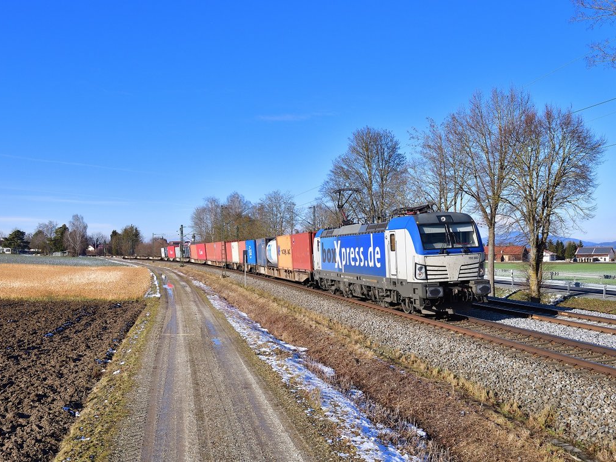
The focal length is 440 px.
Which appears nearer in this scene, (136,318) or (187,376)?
(187,376)

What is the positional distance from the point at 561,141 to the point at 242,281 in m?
24.0

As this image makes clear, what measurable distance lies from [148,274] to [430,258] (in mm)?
39099

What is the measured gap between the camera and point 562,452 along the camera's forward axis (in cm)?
588

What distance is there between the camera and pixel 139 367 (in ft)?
31.9

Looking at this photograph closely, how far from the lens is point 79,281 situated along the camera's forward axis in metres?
38.6

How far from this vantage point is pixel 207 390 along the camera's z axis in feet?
26.5

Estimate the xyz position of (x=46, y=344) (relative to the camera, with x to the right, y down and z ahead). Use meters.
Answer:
(-7.84, 3.40, 12.85)

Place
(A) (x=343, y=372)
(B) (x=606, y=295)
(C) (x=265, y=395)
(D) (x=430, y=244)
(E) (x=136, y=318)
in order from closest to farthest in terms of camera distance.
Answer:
(C) (x=265, y=395), (A) (x=343, y=372), (D) (x=430, y=244), (E) (x=136, y=318), (B) (x=606, y=295)

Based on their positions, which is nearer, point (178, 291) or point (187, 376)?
point (187, 376)

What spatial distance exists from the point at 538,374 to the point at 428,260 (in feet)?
19.3

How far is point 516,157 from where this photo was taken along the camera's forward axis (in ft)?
73.3

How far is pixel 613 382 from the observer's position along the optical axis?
8313 mm

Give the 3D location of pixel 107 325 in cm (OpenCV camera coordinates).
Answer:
(-752, 357, 1615)

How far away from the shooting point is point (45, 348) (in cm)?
1224

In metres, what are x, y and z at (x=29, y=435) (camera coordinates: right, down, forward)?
(-4.03, 2.95, 6.17)

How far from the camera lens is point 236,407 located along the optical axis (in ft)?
23.5

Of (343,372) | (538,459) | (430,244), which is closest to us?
(538,459)

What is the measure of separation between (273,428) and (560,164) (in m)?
20.8

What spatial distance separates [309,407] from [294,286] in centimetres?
2265

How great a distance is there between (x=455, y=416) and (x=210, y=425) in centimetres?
377

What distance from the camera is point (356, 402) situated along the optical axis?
757 cm

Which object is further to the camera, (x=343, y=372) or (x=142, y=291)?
(x=142, y=291)
